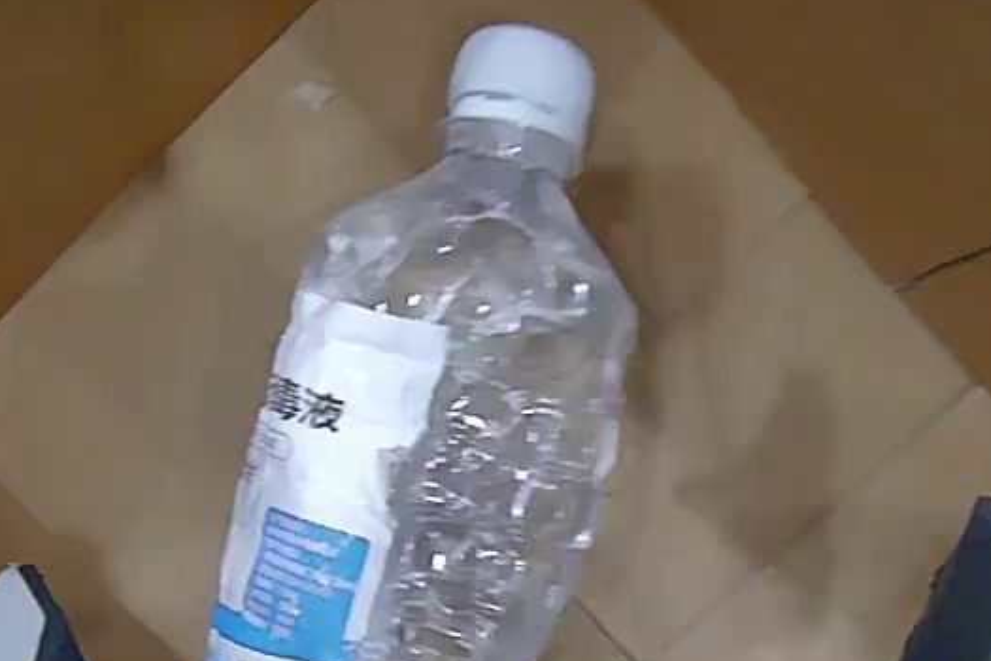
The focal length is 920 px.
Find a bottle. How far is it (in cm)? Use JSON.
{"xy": [436, 429], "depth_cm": 18.8}
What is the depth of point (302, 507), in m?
0.182
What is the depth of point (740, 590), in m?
0.239
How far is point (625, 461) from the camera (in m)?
0.236
